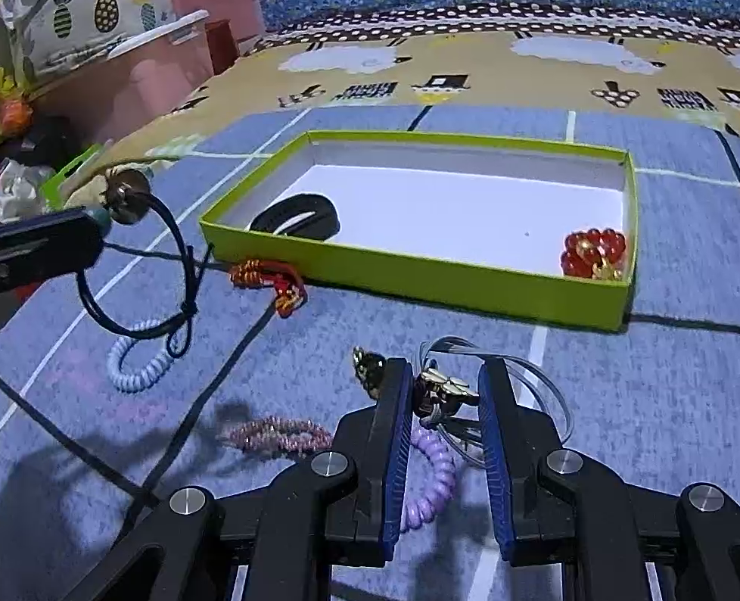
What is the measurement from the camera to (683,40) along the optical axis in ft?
2.81

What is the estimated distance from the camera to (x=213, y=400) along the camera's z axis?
234 mm

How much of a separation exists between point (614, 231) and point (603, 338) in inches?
3.07

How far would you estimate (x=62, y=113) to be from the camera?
39.90 inches

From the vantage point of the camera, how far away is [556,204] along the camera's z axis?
30.3cm

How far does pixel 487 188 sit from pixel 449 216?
4.4cm

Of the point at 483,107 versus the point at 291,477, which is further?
the point at 483,107

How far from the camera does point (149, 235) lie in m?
0.38

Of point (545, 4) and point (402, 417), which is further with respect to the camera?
point (545, 4)

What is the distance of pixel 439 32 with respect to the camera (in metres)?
1.05

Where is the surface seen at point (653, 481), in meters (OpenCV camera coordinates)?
(0.112, 0.078, 0.155)

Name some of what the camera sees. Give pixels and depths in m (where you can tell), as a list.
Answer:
- red knotted cord (269,278)
- pale blue coil band (141,366)
- purple coil band (430,479)
- red bead bracelet (593,251)
- blue blanket (708,393): 0.174 m
- pink sparkly band (278,434)

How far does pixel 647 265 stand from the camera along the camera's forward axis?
242 mm

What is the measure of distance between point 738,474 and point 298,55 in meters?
1.22

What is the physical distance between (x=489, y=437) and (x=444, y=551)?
9.3cm

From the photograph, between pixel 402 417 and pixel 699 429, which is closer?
pixel 402 417

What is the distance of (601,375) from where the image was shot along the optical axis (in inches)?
7.85

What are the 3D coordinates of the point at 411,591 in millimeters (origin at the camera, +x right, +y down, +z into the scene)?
(11, 109, 149)
